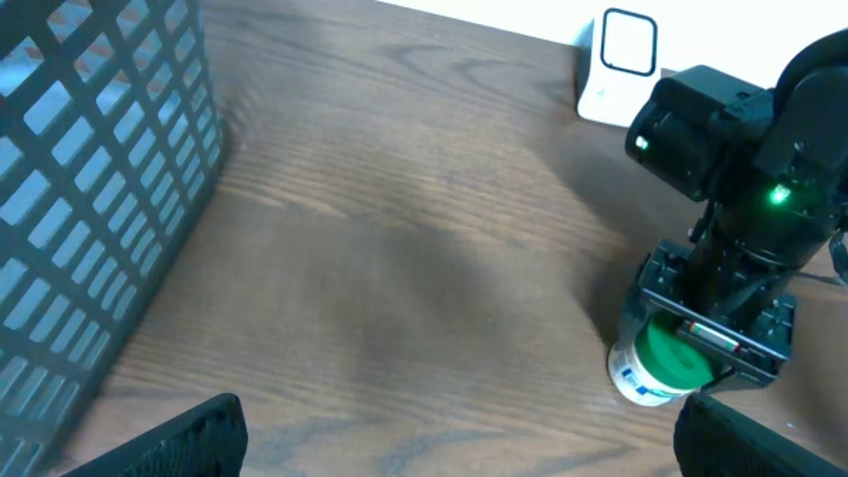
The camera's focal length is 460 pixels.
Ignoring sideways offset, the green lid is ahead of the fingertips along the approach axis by 206 mm.
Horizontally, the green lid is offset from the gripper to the right.
